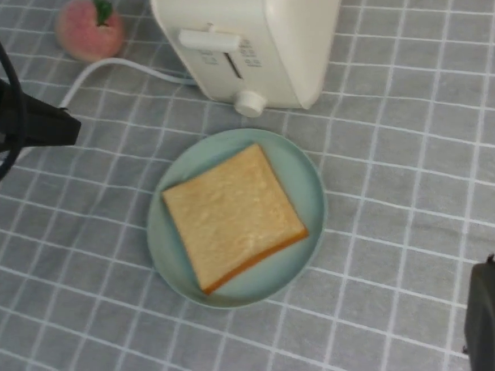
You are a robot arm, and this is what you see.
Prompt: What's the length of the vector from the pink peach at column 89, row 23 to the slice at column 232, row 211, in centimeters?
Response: approximately 31.9 cm

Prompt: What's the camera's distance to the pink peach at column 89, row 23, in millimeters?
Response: approximately 621 mm

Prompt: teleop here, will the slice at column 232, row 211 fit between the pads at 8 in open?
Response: yes

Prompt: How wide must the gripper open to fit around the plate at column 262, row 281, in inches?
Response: approximately 7.5 in

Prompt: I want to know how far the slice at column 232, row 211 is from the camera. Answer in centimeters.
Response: approximately 48.5 cm

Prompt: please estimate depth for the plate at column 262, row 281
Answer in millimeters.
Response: approximately 501 mm

